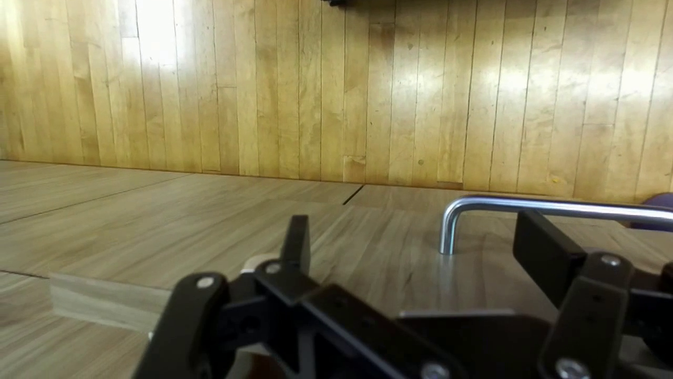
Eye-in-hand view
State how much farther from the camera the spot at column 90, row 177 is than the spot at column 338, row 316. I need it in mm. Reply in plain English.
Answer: Looks like 835 mm.
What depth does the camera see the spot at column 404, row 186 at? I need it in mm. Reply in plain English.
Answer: I'd estimate 858 mm.
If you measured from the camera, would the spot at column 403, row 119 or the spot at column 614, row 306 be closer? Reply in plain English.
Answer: The spot at column 614, row 306 is in front.
